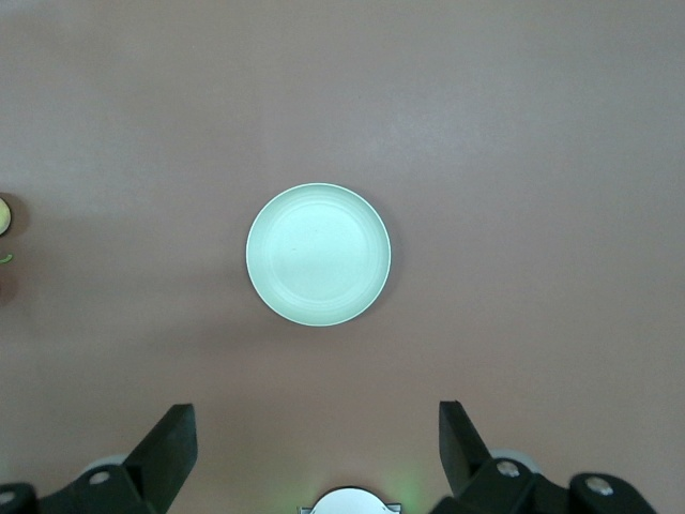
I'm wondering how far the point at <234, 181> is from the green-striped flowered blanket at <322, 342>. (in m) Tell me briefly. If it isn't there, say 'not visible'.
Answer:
not visible
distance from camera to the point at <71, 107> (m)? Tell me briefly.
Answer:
It's 0.635 metres away.
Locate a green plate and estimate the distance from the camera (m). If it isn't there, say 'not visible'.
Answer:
<318, 256>, 0.655 metres
